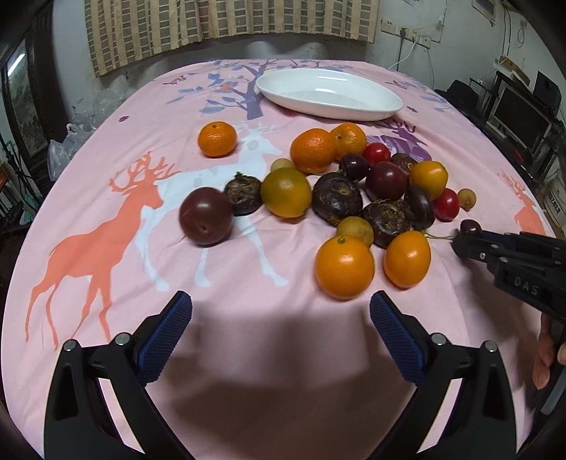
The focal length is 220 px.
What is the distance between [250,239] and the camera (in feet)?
0.523

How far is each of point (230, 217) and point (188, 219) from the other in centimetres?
3.0

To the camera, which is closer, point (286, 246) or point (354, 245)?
point (354, 245)

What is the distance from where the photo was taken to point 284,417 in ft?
0.291

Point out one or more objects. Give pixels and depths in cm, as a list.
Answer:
- pink deer-print cloth (247,335): 11.9 cm

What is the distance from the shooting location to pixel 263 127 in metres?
0.257

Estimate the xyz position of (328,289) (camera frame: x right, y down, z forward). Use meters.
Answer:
(0.028, 0.033, 0.121)

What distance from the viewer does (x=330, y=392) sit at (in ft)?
0.318

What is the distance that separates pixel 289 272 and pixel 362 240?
54 mm

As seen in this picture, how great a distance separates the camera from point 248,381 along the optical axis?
102mm

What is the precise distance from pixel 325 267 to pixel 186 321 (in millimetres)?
82

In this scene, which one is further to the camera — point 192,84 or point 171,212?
point 192,84

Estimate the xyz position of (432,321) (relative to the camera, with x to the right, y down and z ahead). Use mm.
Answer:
(107, 63, 117)

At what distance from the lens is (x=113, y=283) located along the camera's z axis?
13.3cm

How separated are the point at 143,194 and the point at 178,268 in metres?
0.099

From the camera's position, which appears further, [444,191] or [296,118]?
[296,118]

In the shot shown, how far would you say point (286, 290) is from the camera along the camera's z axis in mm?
137

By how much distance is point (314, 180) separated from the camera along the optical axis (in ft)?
0.639
